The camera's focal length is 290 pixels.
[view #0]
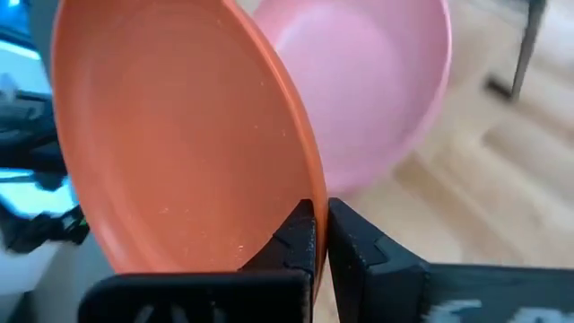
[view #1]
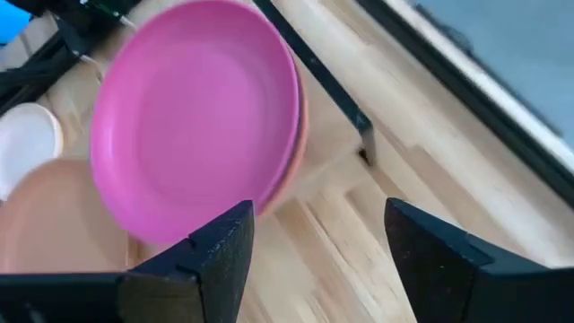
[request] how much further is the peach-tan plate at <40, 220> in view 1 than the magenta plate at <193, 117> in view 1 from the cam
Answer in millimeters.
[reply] 72
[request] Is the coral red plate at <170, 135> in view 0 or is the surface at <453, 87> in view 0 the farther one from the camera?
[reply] surface at <453, 87> in view 0
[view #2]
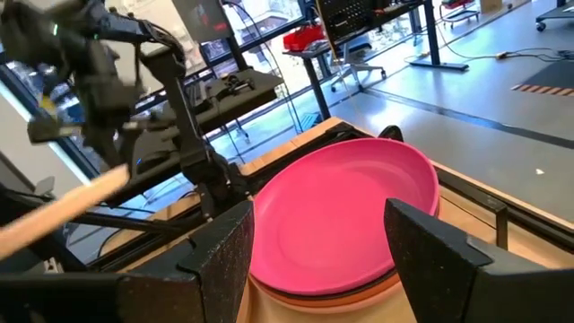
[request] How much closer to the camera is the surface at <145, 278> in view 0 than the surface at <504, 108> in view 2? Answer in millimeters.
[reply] 2078
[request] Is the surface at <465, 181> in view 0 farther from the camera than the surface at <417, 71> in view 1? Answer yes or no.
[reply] no
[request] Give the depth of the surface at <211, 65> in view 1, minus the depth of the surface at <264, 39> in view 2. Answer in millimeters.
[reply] -3116
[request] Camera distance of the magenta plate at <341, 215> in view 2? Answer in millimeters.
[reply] 295
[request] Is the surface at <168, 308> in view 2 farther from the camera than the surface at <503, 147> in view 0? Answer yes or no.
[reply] no
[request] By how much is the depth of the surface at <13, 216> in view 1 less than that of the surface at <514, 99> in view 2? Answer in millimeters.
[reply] 1820
